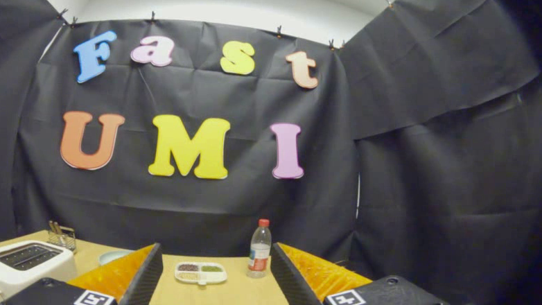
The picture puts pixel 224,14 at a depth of 117.5 cm.
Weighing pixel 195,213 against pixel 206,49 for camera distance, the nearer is pixel 195,213.
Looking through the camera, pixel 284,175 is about 105.9 cm away.
